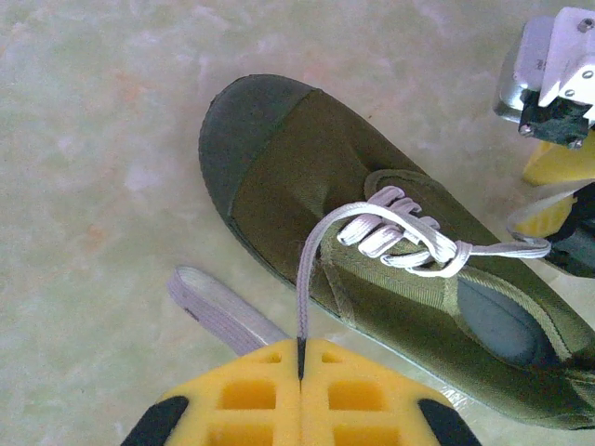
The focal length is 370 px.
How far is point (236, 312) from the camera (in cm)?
20.7
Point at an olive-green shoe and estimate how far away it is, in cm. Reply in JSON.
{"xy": [288, 155], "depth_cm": 19.0}
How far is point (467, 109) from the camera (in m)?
0.255
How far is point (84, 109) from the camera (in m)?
0.218
